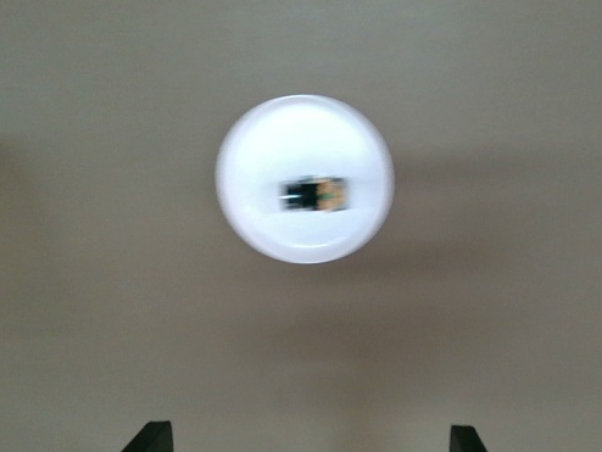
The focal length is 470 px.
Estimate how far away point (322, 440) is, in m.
0.649
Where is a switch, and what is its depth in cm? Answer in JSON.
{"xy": [316, 195], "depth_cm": 50.1}
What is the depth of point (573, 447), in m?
0.635
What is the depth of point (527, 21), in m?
0.466
